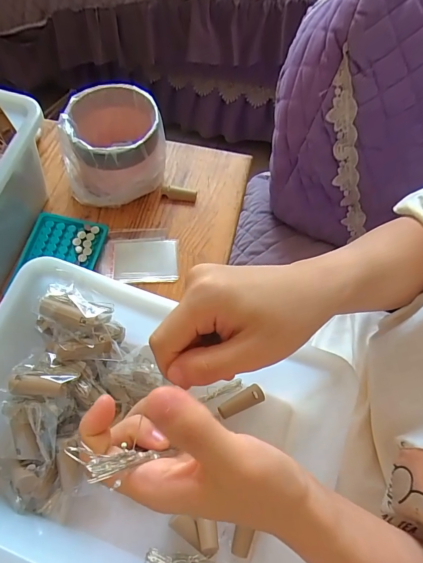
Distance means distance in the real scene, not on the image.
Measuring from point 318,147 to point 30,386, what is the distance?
435mm

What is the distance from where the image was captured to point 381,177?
1.630 ft

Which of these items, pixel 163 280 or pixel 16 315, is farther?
pixel 163 280

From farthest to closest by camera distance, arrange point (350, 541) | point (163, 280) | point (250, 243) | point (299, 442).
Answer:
1. point (250, 243)
2. point (163, 280)
3. point (299, 442)
4. point (350, 541)

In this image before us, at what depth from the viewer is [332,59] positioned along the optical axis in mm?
457

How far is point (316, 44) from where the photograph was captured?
46.9 centimetres

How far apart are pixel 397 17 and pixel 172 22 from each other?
78.9 cm

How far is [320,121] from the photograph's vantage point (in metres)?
0.478

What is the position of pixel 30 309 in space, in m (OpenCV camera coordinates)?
(-0.180, 0.033, 0.320)

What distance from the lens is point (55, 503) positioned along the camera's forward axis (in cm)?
28.0

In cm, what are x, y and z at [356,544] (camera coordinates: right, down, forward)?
(7.4, 13.9, 16.2)

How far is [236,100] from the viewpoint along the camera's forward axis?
3.941 ft

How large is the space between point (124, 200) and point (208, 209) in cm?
11.6

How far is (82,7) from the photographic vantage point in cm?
106.4

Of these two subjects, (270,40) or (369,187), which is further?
(270,40)

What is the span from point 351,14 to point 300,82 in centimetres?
6.9

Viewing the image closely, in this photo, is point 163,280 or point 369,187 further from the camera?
point 369,187

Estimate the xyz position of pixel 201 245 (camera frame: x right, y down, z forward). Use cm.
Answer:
(-2.1, -3.4, 48.6)

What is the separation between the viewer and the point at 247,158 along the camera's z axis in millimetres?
570

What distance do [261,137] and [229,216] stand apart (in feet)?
2.873

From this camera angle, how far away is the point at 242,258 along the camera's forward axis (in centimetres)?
62.8

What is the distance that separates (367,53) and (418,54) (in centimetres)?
4.8

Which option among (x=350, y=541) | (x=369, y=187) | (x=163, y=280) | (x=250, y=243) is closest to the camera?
(x=350, y=541)
